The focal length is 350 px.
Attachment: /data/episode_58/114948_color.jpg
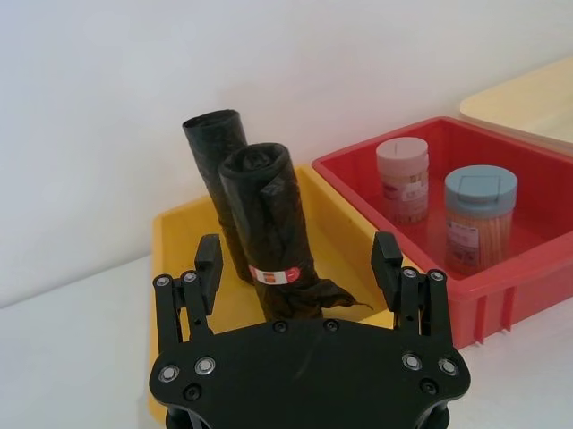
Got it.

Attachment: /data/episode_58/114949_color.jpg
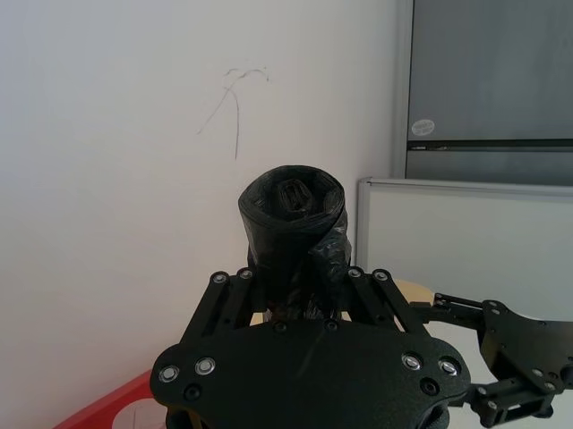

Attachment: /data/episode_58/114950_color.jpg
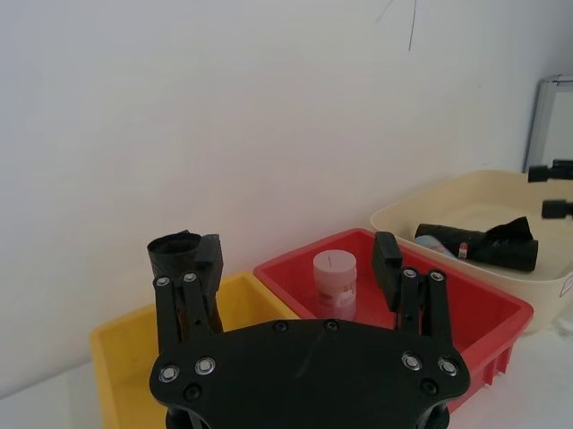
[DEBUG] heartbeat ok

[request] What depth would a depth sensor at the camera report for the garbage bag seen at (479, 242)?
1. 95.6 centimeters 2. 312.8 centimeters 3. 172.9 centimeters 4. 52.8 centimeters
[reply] 4
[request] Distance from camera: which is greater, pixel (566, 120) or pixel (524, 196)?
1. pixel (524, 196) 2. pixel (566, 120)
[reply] 2
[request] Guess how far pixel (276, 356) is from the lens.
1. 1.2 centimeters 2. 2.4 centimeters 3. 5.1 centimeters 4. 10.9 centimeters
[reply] 4
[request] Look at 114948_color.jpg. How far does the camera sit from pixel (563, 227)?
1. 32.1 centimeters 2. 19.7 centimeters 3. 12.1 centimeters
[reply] 1
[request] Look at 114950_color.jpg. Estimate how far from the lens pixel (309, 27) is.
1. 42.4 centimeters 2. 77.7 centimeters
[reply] 1
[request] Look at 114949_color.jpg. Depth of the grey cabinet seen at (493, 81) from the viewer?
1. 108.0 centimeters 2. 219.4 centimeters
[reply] 1
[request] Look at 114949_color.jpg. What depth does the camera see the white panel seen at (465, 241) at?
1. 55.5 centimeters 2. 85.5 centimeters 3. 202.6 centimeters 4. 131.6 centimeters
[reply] 2
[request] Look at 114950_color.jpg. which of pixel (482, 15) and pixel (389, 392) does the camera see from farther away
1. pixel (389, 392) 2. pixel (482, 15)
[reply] 2
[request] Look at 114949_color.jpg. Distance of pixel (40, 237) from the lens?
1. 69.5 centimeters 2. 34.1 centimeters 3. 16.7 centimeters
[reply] 2
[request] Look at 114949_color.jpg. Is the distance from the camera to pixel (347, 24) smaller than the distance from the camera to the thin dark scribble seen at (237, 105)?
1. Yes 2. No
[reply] 2
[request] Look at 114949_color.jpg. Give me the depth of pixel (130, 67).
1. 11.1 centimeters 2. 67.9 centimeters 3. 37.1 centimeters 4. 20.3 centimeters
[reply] 3
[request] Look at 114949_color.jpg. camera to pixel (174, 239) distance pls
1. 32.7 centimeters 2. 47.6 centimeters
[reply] 2
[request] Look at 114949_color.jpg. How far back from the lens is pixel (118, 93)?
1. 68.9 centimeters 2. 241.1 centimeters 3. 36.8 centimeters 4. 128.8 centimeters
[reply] 3
